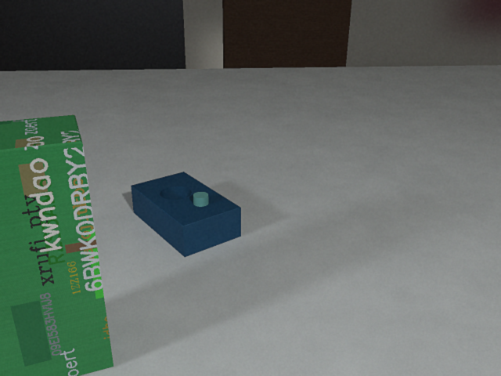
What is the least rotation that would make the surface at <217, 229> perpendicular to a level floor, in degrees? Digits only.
0

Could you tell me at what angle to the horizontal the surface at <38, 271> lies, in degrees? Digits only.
90

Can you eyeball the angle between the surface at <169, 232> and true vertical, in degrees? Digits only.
0

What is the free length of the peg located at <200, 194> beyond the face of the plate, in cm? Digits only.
0.8

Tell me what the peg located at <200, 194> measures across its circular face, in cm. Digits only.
1.3

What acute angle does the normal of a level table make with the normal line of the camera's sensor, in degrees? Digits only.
65

